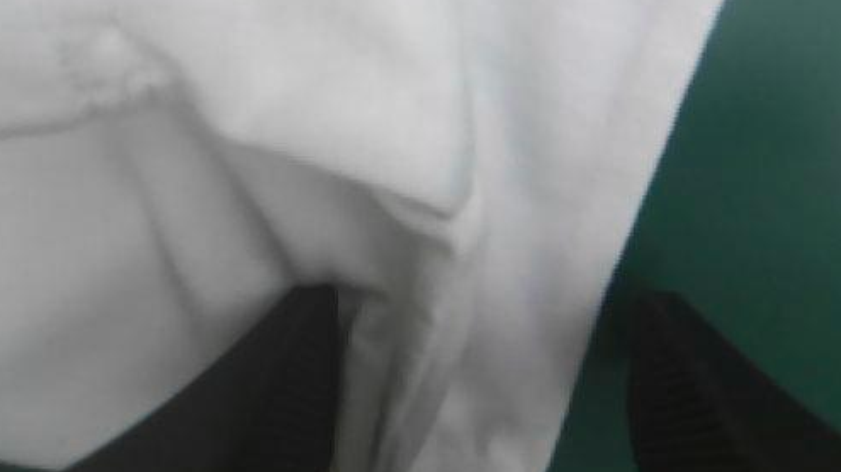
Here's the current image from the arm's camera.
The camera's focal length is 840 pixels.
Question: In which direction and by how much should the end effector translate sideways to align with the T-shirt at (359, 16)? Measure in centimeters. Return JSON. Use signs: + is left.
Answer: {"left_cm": 1.6}

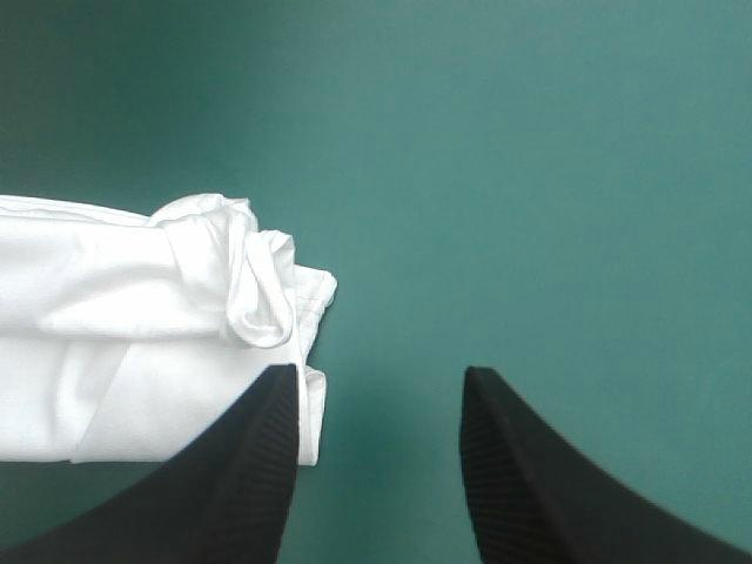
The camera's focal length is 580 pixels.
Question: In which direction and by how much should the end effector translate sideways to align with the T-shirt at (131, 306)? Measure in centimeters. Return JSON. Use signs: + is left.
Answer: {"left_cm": 12.3}

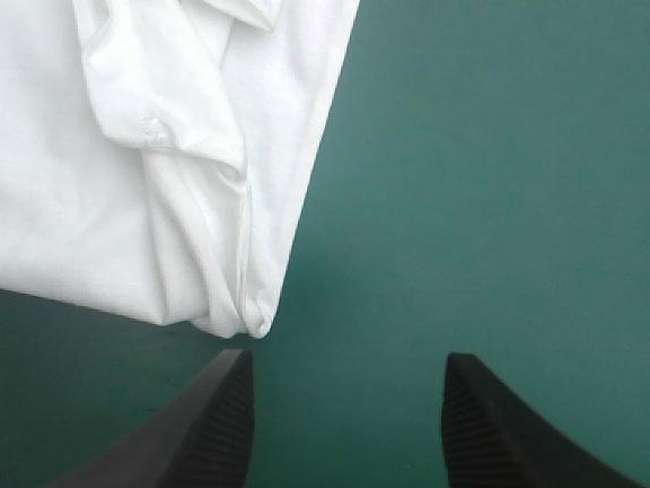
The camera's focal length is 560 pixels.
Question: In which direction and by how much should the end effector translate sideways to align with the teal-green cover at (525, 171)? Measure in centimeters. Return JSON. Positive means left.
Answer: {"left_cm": -8.8}

